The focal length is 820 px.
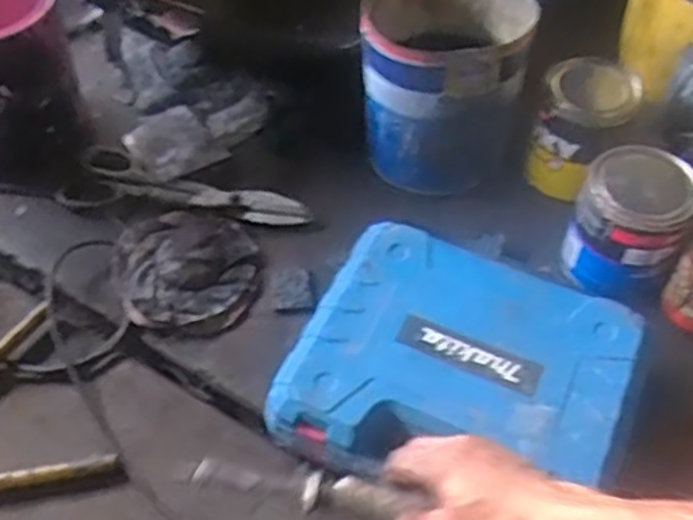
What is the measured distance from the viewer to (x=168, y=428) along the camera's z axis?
2.505 feet

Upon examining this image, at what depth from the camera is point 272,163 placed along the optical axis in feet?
3.034

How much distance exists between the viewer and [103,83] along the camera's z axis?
3.350 ft

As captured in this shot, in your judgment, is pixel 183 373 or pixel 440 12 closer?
pixel 183 373

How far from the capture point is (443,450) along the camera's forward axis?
22.78 inches

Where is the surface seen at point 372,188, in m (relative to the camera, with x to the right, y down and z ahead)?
(0.029, -0.079, 0.910)

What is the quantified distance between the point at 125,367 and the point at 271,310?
15.2 centimetres

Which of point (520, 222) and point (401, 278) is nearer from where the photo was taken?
point (401, 278)

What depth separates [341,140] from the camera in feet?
3.003

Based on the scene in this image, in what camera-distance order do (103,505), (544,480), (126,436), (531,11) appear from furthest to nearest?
(531,11) > (126,436) > (103,505) > (544,480)

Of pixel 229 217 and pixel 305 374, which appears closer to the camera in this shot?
pixel 305 374

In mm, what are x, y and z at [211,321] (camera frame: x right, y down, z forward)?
(-134, 61, 812)

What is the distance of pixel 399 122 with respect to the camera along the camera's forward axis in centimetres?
85.1

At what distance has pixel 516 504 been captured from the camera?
0.539 meters

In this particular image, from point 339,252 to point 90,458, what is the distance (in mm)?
321

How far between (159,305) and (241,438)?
6.18 inches

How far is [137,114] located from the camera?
96.9 centimetres

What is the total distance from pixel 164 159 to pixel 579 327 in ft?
1.605

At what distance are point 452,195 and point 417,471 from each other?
15.47 inches

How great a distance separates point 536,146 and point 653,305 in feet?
0.639

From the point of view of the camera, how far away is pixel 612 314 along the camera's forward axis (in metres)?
0.741

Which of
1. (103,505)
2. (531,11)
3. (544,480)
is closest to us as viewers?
(544,480)

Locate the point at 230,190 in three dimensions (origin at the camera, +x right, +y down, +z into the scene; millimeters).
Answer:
(-130, -78, 910)
